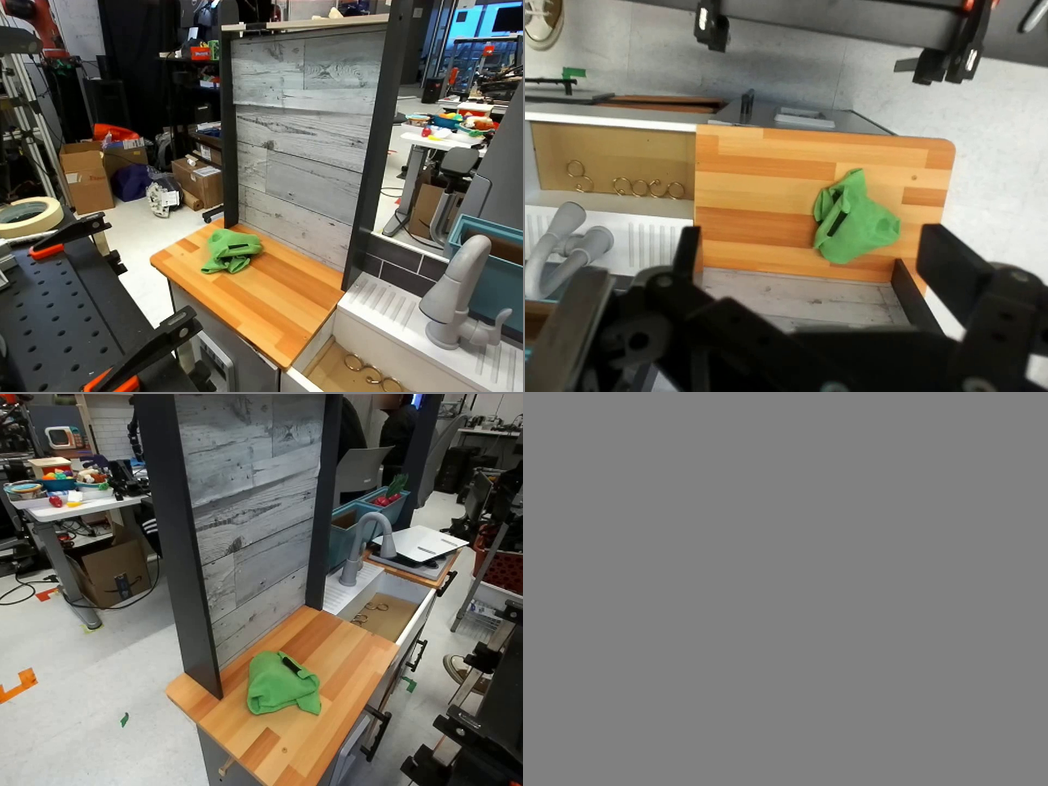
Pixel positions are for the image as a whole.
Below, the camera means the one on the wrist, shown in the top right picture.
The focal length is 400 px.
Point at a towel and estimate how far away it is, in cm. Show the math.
Position in the image: (862, 227)
Opposite edges: (826, 187), (869, 252)
Apparent size = √((869 - 826)² + (252 - 187)²) = 78 px
Physical size ≈ 12.8 cm
Depth = focal length × physical size / apparent size = 400 × 12.8 / 78 = 65.6 cm
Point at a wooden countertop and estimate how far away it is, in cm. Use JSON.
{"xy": [758, 196], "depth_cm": 66.0}
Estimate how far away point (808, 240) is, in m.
0.68
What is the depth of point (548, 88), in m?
1.20
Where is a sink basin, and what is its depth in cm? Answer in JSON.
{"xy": [616, 158], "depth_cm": 76.0}
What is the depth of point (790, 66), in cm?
120.1
